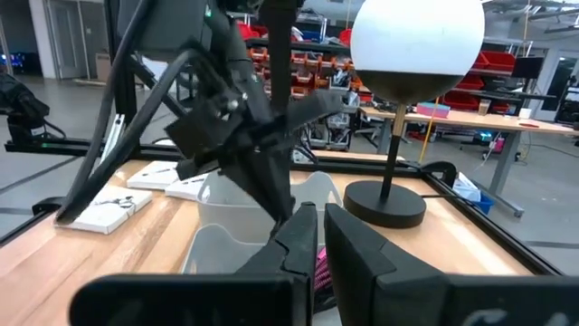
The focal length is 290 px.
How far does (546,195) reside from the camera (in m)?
2.896

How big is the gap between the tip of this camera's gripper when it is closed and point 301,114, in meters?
0.149

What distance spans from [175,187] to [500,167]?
2948mm

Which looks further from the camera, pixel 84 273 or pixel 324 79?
pixel 324 79

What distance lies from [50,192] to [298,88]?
6.419 ft

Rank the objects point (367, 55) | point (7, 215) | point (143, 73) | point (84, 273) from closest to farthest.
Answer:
1. point (84, 273)
2. point (367, 55)
3. point (143, 73)
4. point (7, 215)

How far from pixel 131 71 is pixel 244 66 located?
491 millimetres

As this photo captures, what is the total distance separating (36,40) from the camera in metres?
4.571

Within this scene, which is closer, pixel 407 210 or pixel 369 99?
pixel 407 210

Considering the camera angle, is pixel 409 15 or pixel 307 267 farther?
pixel 409 15

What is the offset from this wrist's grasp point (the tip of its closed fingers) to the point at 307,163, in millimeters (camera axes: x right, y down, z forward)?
(28, -21, 608)

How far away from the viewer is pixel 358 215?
52.5 cm

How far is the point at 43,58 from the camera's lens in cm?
467.0

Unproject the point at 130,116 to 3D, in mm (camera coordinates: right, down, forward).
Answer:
(-367, -110, 663)

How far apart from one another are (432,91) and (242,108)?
1.102 feet

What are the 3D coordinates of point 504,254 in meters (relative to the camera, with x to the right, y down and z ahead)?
(0.335, 0.142, 0.455)

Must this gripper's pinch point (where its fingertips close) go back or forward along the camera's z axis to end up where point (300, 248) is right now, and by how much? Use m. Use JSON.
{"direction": "back", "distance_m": 0.040}

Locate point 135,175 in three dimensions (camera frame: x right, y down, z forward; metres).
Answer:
(-0.308, 0.021, 0.574)

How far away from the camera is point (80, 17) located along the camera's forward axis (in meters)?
4.667

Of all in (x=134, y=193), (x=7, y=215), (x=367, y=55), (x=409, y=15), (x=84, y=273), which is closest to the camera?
(x=84, y=273)

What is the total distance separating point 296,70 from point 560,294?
2.253 meters

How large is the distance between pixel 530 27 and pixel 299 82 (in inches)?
166.75

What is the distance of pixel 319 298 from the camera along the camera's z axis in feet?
1.014

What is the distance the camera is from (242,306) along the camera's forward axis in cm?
3.5

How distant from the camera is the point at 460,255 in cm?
44.3

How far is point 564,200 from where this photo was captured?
279.1cm

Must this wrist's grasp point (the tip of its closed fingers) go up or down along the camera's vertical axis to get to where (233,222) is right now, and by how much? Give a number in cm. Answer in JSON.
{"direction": "down", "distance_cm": 5.4}
